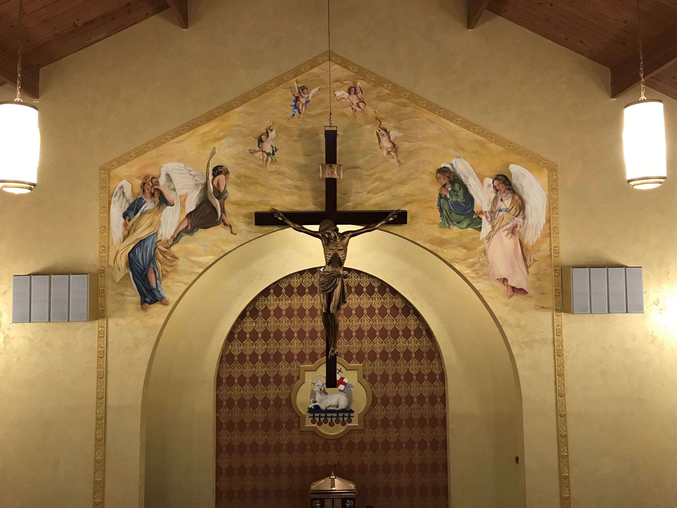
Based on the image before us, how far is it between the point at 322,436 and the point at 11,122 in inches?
226

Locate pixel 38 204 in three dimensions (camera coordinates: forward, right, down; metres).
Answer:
(7.04, -3.54, -0.59)

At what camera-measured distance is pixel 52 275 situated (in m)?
6.71

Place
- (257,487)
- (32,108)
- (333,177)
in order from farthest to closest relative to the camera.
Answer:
1. (257,487)
2. (333,177)
3. (32,108)

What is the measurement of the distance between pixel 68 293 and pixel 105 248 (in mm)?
660

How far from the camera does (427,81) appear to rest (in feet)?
23.6

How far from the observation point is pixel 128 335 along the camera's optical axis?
6.93 metres

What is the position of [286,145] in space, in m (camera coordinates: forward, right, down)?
(7.14, -0.62, -1.30)

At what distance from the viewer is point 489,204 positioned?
277 inches

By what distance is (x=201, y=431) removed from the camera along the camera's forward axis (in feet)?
27.7

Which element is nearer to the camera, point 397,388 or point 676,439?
point 676,439

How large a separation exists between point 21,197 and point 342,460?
18.0 ft

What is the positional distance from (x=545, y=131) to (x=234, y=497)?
645 centimetres

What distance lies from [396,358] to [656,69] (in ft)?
16.3

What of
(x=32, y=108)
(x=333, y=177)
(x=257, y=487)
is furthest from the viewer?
(x=257, y=487)

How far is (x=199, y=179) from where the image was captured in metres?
7.05

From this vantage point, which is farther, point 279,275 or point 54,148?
point 279,275

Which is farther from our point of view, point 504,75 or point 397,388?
point 397,388

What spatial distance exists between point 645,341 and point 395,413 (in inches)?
137

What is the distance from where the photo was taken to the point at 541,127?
7.13 metres

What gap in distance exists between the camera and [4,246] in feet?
22.9

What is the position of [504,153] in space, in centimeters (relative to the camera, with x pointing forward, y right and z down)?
(709, 197, -119)

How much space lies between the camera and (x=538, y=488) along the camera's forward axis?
6754mm
